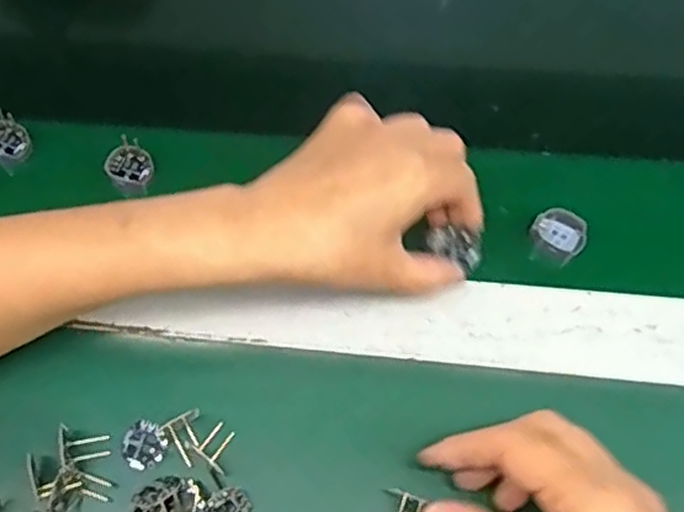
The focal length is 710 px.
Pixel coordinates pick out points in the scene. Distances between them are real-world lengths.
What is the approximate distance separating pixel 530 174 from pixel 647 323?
0.361 feet

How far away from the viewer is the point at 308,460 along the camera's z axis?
0.39m

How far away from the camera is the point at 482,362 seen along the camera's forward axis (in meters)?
0.39

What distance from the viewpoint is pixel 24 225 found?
330 mm

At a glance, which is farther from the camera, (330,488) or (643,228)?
(643,228)

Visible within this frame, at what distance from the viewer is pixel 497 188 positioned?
446 millimetres

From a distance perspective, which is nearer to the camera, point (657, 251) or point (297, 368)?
point (297, 368)

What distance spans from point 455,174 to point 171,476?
208 millimetres

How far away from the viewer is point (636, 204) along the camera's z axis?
17.95 inches

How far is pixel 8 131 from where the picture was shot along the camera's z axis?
17.08 inches

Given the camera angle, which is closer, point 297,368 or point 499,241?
point 297,368

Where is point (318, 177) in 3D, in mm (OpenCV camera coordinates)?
(-13, -37, 337)

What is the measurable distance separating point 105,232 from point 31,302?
0.05 metres

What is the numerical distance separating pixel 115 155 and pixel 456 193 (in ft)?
0.69

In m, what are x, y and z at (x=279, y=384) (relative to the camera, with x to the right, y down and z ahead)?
(-0.037, 0.072, 0.395)

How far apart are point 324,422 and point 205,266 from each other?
126 millimetres

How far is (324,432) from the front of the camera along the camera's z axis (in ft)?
1.29

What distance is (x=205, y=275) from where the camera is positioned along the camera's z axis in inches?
12.75

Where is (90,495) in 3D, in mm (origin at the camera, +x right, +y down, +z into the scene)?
(-126, 119, 341)

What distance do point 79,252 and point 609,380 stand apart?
0.909 ft

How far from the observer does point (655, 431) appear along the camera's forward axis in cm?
39.2
